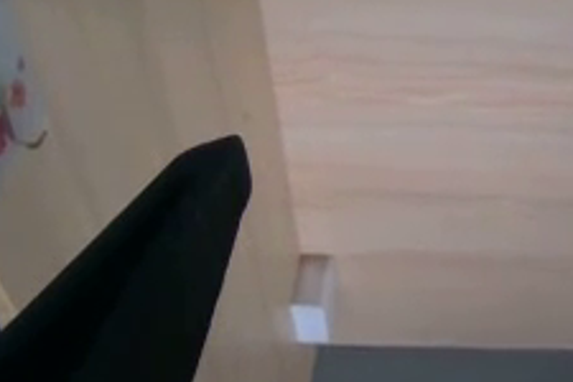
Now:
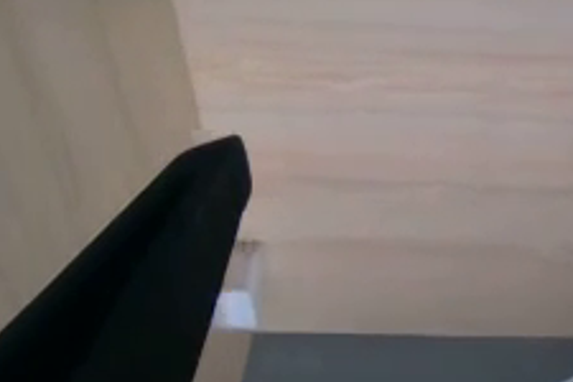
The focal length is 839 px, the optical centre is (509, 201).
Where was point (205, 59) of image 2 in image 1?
[292, 76]
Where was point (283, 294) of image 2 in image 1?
[356, 308]
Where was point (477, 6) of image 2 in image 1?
[571, 22]
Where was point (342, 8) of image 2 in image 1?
[435, 25]
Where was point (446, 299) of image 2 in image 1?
[516, 313]
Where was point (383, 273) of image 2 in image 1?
[454, 288]
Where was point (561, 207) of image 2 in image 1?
out of view
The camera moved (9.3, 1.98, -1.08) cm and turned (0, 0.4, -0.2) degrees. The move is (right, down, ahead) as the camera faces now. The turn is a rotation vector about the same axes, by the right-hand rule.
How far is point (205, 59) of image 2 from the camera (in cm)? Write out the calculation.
In image 1: (292, 76)
Lens distortion: small
Without the rotation = (292, 76) rotated by (0, -0.4, 0.2) degrees = (286, 75)
Disparity in x = 286 − 205 = 81 px
Pixels from centre = 286 − 509 = -223 px
Depth = (focal length × move right − pixels from centre × move ahead) / disparity = (839 × 9.3 − (-223) × (-1.08)) / 81 = (7802.7 − 240.84) / 81 = 7561.86 / 81 = 93.4 cm
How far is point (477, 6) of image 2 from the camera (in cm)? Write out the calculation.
In image 1: (571, 22)
Lens distortion: small
Without the rotation = (571, 22) rotated by (0, -0.4, 0.2) degrees = (566, 22)
Disparity in x = 566 − 477 = 89 px
Pixels from centre = 566 − 509 = 57 px
Depth = (focal length × move right − pixels from centre × move ahead) / disparity = (839 × 9.3 − 57 × (-1.08)) / 89 = (7802.7 − (-61.56)) / 89 = 7864.26 / 89 = 88.4 cm
